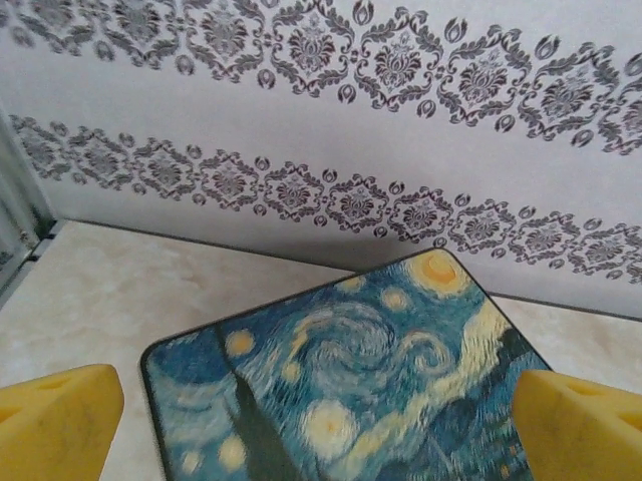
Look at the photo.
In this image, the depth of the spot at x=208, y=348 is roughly 10 in.
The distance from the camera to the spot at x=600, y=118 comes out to 11 in.
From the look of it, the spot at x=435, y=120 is 12 in from the camera.
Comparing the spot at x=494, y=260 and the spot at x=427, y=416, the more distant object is the spot at x=494, y=260.
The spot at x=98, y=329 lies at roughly 13 in from the camera.
